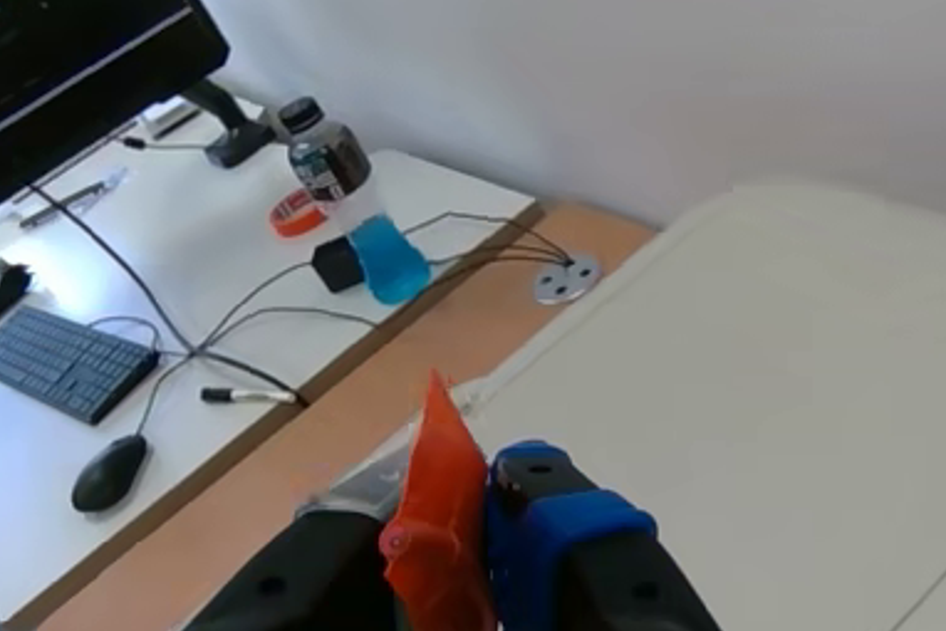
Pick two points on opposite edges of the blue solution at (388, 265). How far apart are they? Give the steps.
Actual size ≈ 9.1 cm
Edges: (355, 228), (415, 294)
Size in pixels = √((415 - 355)² + (294 - 228)²) = 89 px
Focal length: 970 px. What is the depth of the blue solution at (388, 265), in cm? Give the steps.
Distance = focal length · actual size / size in pixels = 970 · 9.1 / 89 = 99.2 cm
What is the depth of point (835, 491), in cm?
40.9
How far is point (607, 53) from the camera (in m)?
0.850
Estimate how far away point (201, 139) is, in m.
1.627
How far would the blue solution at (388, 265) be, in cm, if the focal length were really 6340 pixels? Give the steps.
Distance = focal length · actual size / size in pixels = 6340 · 9.1 / 89 = 648.2 cm
